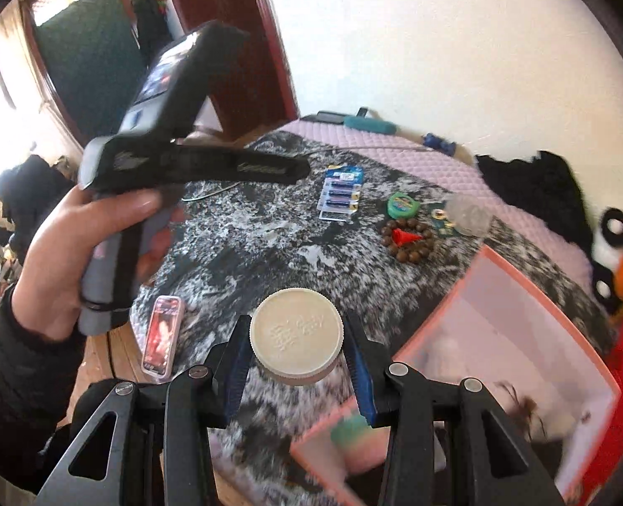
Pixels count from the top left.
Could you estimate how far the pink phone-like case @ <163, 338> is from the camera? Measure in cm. Approximately 39 cm.
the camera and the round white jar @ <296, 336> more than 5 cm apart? Yes.
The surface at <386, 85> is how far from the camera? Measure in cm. Approximately 66 cm.
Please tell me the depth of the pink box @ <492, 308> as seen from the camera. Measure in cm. Approximately 30 cm.
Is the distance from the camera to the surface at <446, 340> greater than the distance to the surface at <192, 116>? Yes.
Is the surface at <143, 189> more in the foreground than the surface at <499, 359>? Yes.
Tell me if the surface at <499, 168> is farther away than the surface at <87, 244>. Yes.
